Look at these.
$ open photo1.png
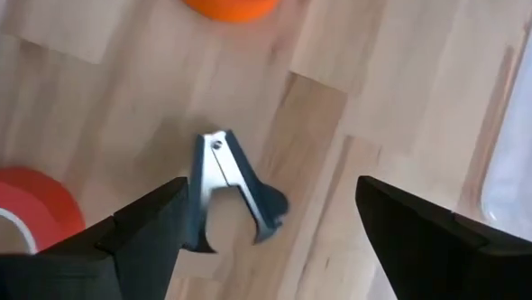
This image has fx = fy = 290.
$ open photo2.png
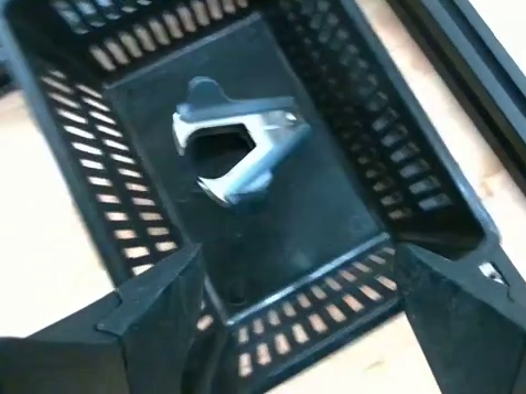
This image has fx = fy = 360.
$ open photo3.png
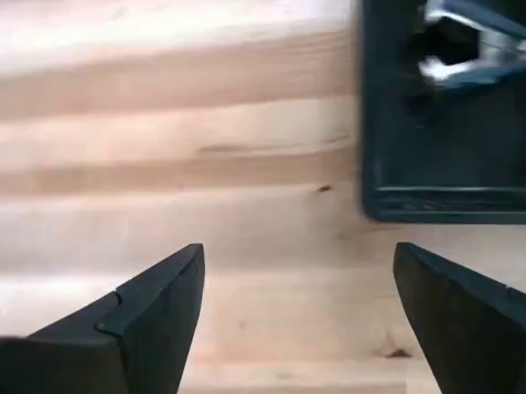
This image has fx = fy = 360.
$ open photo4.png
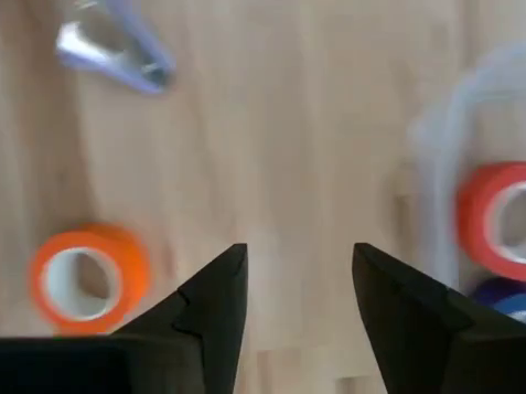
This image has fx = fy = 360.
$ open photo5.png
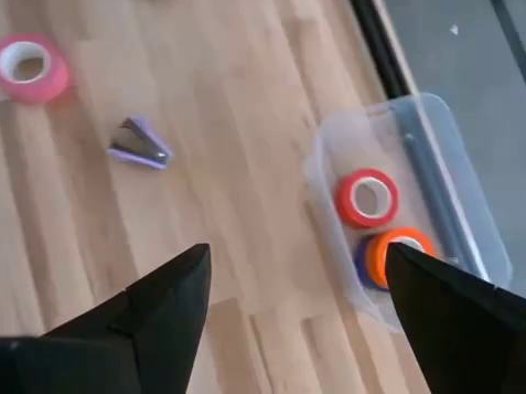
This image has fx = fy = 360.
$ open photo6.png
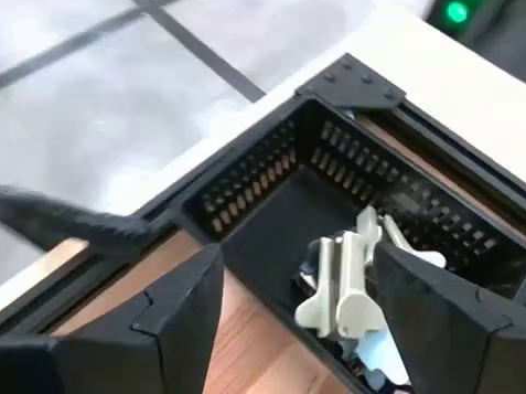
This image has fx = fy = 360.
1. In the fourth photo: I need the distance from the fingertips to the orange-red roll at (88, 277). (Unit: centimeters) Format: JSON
{"answer_cm": 17.5}
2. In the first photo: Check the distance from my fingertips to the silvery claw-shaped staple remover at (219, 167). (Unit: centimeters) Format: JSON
{"answer_cm": 3.9}
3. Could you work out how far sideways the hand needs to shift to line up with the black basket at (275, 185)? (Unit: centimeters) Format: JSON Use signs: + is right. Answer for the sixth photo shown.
{"right_cm": -0.7}
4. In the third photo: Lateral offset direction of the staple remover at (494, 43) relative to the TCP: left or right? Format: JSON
{"answer": "right"}
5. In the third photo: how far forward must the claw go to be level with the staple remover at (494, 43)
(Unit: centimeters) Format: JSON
{"answer_cm": 9.5}
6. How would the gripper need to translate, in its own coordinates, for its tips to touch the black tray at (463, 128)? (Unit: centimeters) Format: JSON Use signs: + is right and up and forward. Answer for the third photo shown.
{"right_cm": 8.8, "up_cm": 2.5, "forward_cm": 8.5}
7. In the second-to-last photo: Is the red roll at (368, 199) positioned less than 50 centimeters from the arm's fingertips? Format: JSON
{"answer": true}
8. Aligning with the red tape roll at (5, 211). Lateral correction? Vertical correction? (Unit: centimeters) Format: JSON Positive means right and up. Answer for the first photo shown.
{"right_cm": -10.4, "up_cm": -0.9}
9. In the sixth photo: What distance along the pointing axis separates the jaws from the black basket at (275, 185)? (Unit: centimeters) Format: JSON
{"answer_cm": 13.5}
